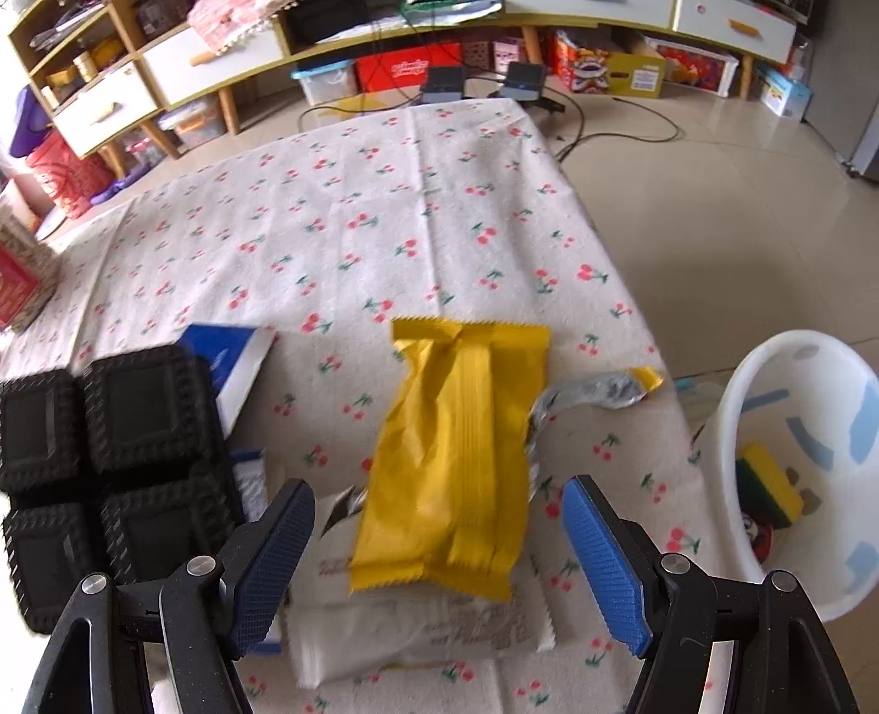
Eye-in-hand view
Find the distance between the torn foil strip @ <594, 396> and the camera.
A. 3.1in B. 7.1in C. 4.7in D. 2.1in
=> B
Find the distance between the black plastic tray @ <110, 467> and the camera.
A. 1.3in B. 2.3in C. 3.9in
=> C
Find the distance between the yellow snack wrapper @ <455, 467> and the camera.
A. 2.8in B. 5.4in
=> B
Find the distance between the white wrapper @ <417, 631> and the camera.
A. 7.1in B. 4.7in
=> B
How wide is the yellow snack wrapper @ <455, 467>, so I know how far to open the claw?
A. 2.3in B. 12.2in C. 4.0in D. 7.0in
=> A
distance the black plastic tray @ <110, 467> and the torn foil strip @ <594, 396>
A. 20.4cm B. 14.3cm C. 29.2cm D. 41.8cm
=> A
